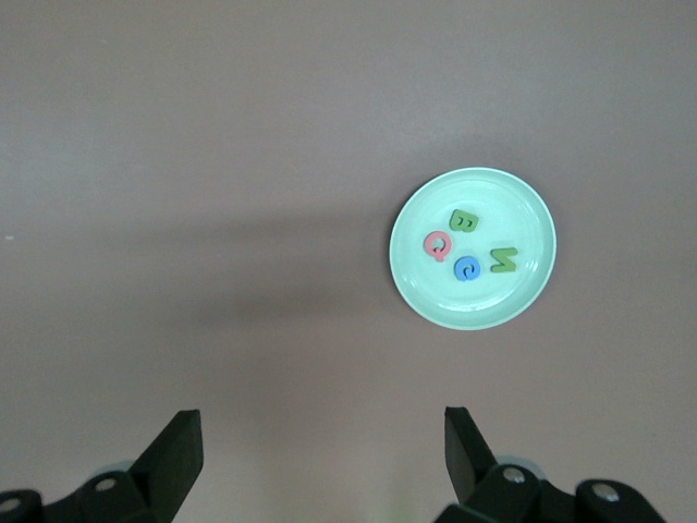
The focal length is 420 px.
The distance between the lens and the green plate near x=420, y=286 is 53 cm.
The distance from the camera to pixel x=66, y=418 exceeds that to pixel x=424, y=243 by 9 cm.
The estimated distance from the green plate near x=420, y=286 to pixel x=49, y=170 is 49 cm.
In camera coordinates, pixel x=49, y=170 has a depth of 53 cm.
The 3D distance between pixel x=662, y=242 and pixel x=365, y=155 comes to 38 cm.
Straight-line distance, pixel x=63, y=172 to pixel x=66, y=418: 35 cm.
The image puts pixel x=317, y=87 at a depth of 49 cm.
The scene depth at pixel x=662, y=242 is 51 cm.
